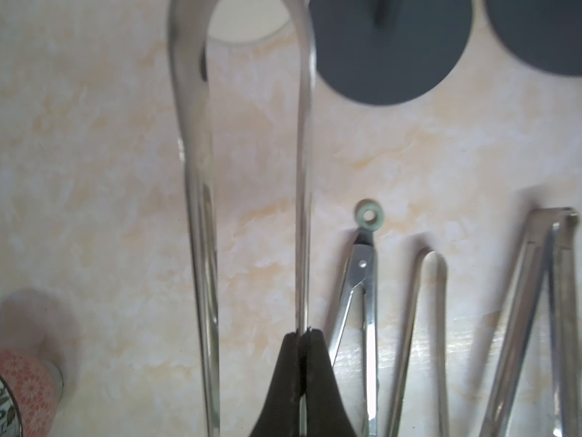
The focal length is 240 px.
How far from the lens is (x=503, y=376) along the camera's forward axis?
18.4 cm

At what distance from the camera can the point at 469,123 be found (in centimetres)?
19.5

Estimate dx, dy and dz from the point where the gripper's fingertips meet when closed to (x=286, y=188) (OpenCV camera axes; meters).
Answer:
(-0.007, -0.074, 0.127)

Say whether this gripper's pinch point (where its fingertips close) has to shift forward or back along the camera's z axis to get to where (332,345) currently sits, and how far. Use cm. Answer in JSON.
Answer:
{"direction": "forward", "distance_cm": 11.7}

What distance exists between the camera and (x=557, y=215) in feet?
0.556

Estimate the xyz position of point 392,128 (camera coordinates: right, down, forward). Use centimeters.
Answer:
(8.8, -7.4, 20.6)

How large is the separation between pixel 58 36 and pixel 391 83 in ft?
1.157

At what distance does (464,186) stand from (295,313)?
177mm

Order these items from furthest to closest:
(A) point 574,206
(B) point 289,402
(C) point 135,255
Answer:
(C) point 135,255, (A) point 574,206, (B) point 289,402

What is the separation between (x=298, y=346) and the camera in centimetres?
8.3

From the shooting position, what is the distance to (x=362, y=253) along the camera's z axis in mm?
197

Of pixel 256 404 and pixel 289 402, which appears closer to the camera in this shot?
pixel 289 402

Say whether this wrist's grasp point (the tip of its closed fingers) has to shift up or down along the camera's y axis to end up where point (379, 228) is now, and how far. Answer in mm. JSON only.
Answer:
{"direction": "up", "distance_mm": 39}

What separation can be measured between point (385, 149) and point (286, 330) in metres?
0.176

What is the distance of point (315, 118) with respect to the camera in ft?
0.713

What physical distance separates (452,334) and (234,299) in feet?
0.633

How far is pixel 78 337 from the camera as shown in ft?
0.882

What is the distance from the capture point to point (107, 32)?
0.254m

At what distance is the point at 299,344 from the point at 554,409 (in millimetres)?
251

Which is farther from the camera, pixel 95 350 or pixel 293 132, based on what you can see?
pixel 95 350

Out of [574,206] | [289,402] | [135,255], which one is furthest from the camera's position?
[135,255]

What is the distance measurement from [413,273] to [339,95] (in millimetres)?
159

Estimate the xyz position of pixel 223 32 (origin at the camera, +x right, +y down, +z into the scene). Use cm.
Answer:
(-6.4, -16.6, 22.8)

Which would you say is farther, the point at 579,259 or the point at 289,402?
the point at 579,259

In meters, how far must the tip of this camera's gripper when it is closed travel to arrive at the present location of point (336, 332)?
0.129

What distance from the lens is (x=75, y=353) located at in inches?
10.63

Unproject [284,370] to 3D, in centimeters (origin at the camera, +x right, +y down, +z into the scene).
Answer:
(-0.2, 4.1, 7.2)
